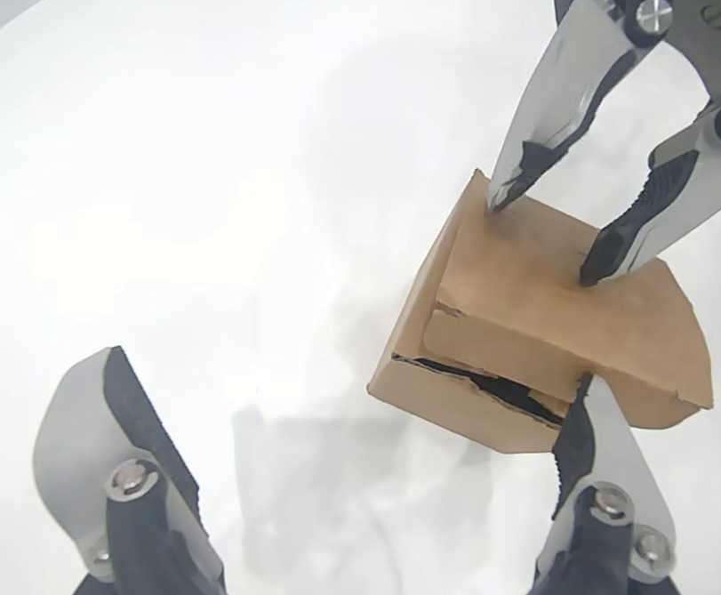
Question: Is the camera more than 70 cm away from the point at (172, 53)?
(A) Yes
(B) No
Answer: B

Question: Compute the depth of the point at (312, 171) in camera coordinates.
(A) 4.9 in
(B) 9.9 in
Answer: B

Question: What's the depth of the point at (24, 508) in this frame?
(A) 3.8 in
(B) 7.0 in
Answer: B

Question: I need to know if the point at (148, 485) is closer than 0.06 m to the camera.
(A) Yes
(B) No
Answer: B

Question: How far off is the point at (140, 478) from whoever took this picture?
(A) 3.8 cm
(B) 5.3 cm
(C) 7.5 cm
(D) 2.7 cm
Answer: C

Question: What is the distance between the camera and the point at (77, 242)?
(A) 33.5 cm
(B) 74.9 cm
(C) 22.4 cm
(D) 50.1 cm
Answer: C

